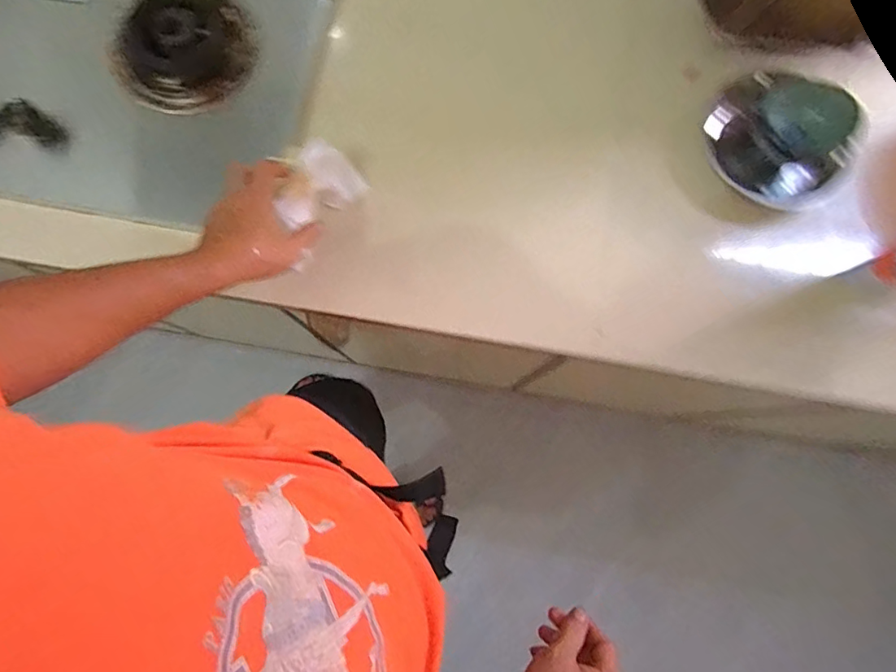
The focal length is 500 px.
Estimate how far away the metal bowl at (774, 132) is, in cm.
65.0
